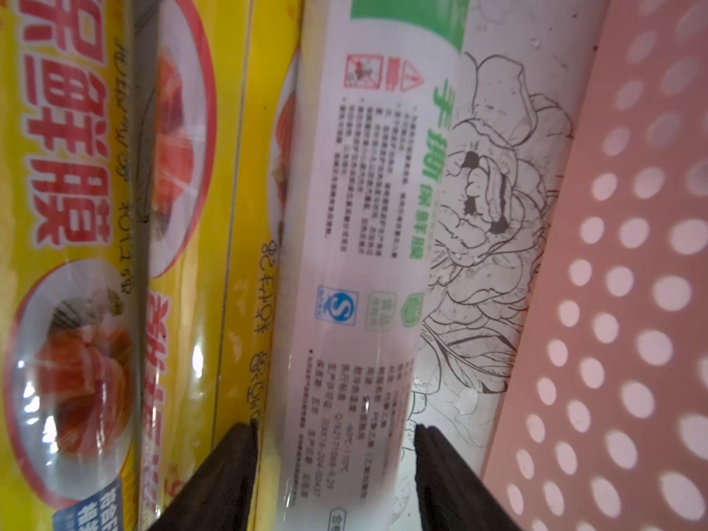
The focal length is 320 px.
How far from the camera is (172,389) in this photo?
8.8cm

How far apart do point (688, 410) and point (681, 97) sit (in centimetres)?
7.9

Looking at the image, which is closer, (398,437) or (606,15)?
(398,437)

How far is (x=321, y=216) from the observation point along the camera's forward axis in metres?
0.083

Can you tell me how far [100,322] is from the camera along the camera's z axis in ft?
0.291

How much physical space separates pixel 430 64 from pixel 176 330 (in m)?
0.093

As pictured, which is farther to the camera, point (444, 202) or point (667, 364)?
point (444, 202)

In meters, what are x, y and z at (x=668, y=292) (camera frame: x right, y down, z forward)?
(0.085, 0.007, 0.090)

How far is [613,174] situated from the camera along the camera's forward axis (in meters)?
0.112

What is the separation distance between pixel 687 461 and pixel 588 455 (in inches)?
1.12

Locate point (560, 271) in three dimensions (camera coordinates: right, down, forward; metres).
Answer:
(0.080, 0.002, 0.127)

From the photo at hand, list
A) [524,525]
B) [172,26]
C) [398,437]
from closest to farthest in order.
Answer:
1. [172,26]
2. [398,437]
3. [524,525]

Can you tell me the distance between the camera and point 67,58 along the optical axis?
0.075 meters

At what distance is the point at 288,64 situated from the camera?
3.31 inches

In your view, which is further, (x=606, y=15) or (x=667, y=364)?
(x=606, y=15)

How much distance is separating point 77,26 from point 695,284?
167 millimetres

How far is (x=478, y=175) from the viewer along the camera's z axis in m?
0.133

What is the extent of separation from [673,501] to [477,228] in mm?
91

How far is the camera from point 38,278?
0.078 m

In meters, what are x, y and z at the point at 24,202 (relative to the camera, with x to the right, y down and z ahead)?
(-0.082, -0.015, 0.074)

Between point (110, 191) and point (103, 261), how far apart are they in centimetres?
1.9

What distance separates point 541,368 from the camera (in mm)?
130

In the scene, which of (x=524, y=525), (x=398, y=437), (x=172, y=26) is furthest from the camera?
(x=524, y=525)
